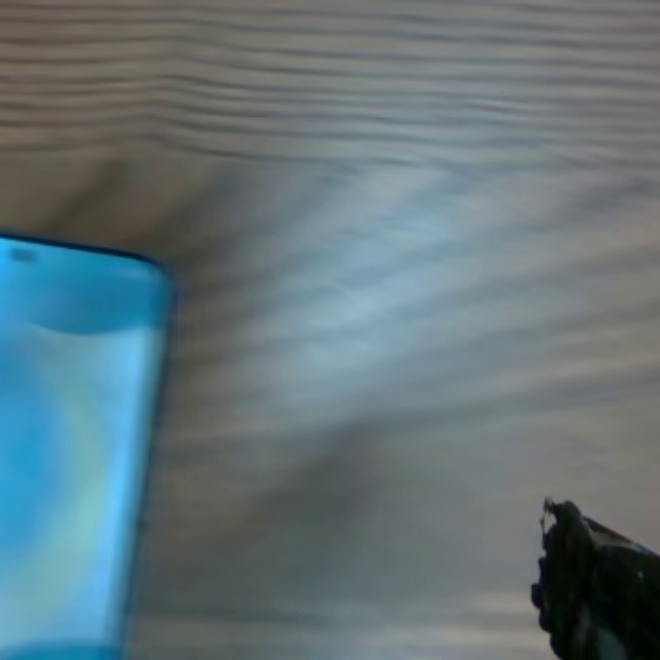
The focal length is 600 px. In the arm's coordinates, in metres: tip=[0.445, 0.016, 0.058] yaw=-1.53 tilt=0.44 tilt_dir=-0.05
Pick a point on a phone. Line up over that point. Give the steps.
Phone: at (15, 332)
Where the gripper would land: (252, 451)
Offset right in the image ≈ -0.060 m
Offset up in the image ≈ 0.031 m
Image right, in the arm's axes = (cos(yaw), sin(yaw)) = (cos(-1.53), sin(-1.53)) = (0.041, -0.999)
Image up, in the arm's axes = (-sin(yaw), cos(yaw)) = (0.999, 0.041)
Move = offset right * image right + offset up * image up = -0.060 * (0.041, -0.999) + 0.031 * (0.999, 0.041) = (0.029, 0.061) m
Goal = tip + move = (0.445, 0.016) + (0.029, 0.061) = (0.474, 0.077) m
Length of the move = sqrt(0.029^2 + 0.061^2) = 0.068 m
Lined up before moving (within 0.02 m)? 0.068 >= 0.02, so no
